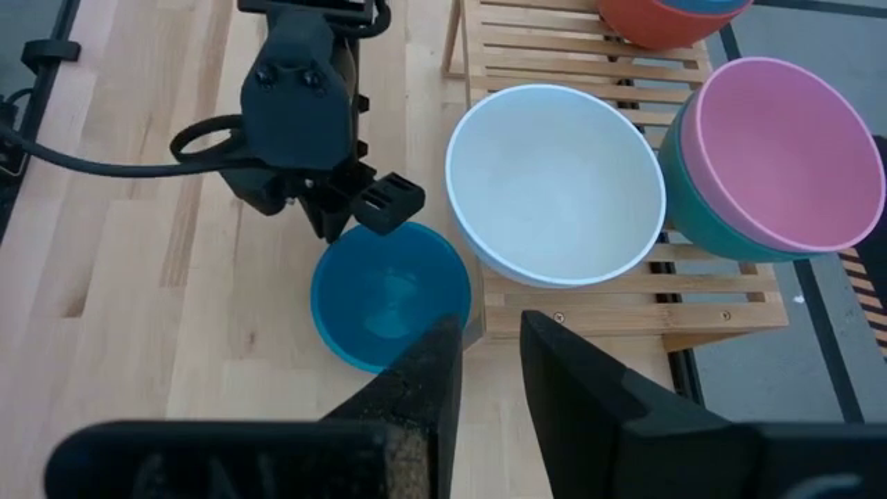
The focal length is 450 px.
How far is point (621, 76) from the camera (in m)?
0.431
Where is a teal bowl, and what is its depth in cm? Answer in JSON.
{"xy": [697, 221], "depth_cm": 31.5}
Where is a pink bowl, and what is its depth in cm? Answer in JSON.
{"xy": [780, 153], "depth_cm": 35.4}
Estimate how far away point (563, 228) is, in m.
0.333
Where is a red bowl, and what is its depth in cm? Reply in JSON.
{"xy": [654, 25], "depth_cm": 39.0}
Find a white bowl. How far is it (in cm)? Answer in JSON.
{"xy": [556, 187], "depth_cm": 34.7}
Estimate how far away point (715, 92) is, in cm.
33.3
